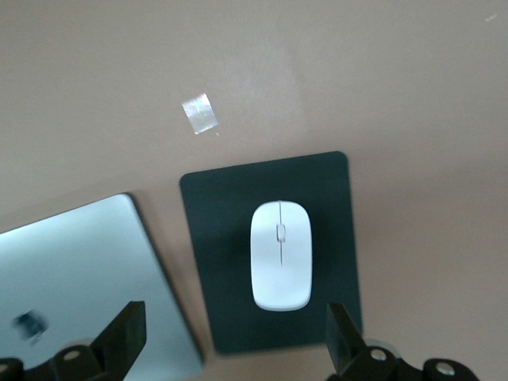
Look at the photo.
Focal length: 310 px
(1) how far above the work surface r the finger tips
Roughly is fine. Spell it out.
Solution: one hundred forty-three millimetres
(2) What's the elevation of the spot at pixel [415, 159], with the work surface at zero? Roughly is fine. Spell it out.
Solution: zero millimetres
